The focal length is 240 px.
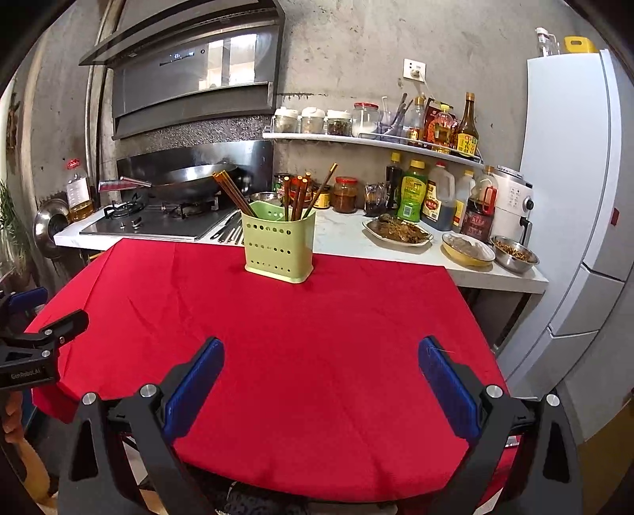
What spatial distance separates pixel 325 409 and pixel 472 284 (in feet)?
1.887

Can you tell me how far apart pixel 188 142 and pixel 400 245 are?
975 millimetres

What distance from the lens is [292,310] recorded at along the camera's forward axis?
42.4cm

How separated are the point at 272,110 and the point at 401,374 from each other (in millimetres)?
923

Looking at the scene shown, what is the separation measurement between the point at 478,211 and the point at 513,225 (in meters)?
0.186

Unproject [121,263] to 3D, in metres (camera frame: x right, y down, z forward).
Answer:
(-0.537, -0.021, 0.500)

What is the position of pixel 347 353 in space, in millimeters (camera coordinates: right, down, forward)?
(41, 124, 349)

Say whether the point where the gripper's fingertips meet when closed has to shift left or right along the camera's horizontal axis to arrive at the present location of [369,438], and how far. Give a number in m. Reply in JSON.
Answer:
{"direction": "right", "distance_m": 0.057}

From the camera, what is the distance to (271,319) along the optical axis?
399 mm

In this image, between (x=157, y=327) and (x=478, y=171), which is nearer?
(x=157, y=327)

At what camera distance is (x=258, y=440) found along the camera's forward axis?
0.224 m

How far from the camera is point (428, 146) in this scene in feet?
2.374

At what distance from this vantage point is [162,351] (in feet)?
1.011

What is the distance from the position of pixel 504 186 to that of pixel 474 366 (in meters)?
0.677

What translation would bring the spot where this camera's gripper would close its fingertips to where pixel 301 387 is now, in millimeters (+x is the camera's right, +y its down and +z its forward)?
(-25, 116, 166)

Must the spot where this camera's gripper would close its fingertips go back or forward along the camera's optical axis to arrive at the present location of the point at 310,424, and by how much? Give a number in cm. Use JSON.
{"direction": "forward", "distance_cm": 12.0}

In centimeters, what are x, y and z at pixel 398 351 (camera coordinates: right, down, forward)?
(12.3, 12.6, 35.3)

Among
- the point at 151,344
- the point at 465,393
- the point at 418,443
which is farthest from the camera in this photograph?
the point at 151,344

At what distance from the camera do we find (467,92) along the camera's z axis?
0.589 meters

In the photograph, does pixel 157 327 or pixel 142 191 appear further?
pixel 142 191

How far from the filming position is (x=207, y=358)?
0.094 metres

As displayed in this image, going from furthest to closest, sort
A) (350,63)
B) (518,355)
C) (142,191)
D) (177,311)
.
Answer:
(142,191)
(518,355)
(350,63)
(177,311)

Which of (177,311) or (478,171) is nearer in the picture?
(177,311)

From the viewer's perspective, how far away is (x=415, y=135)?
712mm

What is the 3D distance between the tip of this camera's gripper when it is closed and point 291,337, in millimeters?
253

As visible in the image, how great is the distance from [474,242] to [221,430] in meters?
0.828

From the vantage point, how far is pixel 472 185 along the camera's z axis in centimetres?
75.4
